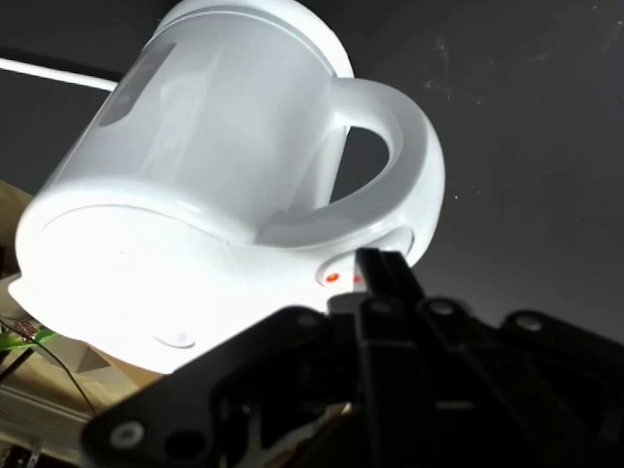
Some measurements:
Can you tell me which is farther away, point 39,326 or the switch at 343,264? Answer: That's point 39,326.
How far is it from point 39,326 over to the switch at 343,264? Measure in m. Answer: They're about 1.538 m apart.
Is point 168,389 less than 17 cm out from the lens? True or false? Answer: True.
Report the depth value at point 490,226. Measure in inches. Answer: About 15.8 in.
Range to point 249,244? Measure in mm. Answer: Estimated at 197 mm.
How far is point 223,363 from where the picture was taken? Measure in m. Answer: About 0.104 m.
